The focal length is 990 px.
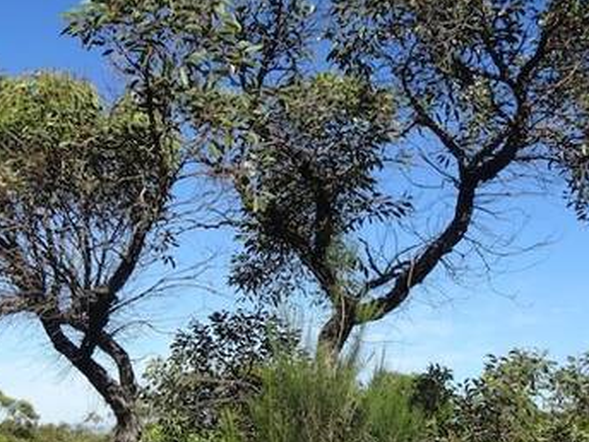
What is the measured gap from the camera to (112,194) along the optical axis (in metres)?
6.87

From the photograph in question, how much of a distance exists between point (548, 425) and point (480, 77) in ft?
8.52

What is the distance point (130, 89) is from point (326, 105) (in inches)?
68.9

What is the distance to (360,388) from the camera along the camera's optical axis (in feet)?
19.3

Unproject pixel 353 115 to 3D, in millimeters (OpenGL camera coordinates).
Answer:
(453, 816, -7770)

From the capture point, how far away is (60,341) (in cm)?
686

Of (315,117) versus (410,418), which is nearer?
(410,418)

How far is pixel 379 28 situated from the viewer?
7.55m

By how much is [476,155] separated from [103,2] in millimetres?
3171

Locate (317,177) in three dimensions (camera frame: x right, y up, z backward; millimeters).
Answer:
(179, 344, -7874)

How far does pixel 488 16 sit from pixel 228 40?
7.12ft

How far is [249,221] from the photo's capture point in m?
7.73

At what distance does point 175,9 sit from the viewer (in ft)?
19.9

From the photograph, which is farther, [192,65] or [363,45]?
[363,45]

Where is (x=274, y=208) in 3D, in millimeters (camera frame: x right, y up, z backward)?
(-161, 103, -8001)

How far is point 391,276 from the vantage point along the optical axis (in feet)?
26.0

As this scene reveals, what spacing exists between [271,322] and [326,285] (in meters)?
1.03

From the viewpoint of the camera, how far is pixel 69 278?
22.2 feet

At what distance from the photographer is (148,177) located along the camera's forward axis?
6.67 m

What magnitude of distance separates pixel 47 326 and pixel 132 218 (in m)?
0.97

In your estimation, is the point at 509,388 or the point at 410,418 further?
the point at 509,388
